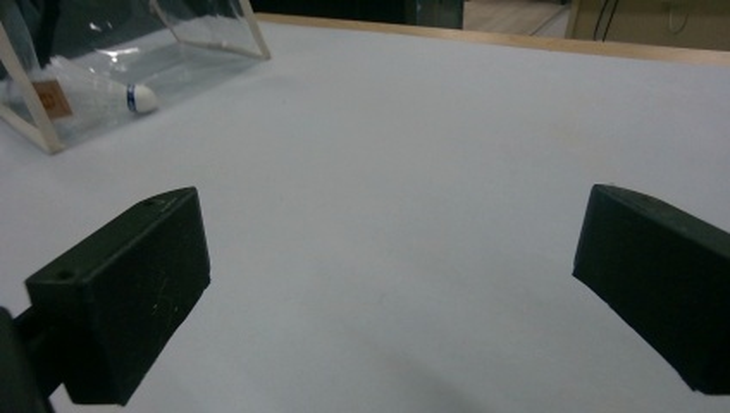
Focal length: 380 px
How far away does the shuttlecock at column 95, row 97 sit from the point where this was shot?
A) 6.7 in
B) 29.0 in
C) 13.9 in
C

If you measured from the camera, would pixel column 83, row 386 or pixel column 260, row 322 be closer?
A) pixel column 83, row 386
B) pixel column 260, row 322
A

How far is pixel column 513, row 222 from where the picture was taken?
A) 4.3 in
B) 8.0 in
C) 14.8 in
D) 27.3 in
B

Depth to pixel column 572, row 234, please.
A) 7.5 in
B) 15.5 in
A

